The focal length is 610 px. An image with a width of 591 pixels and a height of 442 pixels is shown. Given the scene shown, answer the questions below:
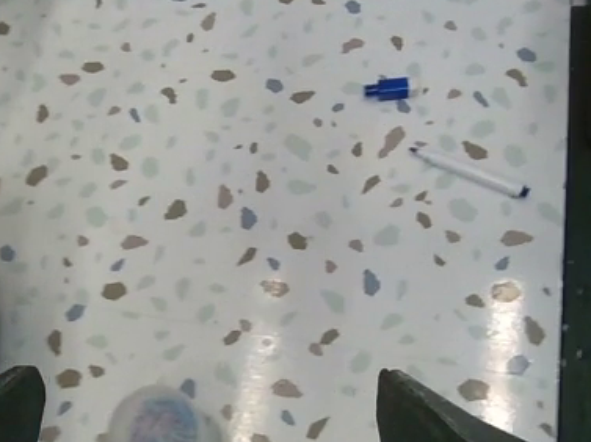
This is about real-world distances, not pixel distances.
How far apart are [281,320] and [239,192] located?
4.26 inches

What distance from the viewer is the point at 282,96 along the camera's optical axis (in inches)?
19.88

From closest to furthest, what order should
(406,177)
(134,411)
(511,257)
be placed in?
(134,411)
(511,257)
(406,177)

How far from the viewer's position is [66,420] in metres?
0.399

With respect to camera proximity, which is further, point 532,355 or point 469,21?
point 469,21

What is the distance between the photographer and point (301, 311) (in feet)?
1.385

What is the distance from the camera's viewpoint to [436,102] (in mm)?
489

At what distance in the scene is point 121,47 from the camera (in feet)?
1.780

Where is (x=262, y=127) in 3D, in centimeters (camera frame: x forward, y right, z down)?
(49.3, -2.7, -7.3)

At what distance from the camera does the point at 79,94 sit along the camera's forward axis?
0.524 m

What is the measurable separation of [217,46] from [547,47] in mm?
264

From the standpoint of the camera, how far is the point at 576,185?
1.466 feet

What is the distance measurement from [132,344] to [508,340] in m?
0.254

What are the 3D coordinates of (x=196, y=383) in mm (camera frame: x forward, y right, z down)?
(405, -67, 110)

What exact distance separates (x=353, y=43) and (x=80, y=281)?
11.48 inches

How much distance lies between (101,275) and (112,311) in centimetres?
3.1

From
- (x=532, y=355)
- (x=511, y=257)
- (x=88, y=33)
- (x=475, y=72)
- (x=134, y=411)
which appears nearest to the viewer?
(x=134, y=411)

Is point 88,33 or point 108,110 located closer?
point 108,110

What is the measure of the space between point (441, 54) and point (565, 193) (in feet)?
0.487

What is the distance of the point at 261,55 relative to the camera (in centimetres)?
52.5

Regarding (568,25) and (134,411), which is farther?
(568,25)

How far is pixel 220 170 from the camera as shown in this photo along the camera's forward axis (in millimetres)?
479

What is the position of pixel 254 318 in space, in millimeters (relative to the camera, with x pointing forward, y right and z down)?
(422, -29, 69)
